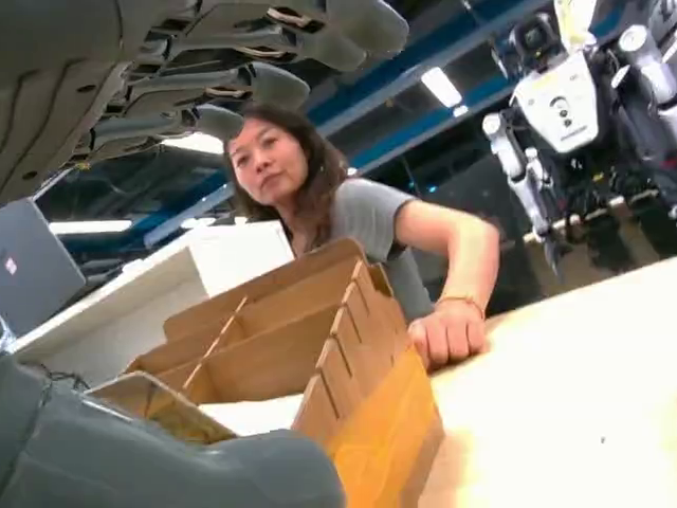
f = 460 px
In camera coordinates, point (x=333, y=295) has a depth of 0.277 meters.
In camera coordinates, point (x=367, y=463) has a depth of 0.190 meters.
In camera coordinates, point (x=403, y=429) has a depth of 0.235 meters.
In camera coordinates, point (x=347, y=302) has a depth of 0.224 meters.
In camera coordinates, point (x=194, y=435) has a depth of 0.168 meters.
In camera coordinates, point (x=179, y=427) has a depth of 0.165 meters.
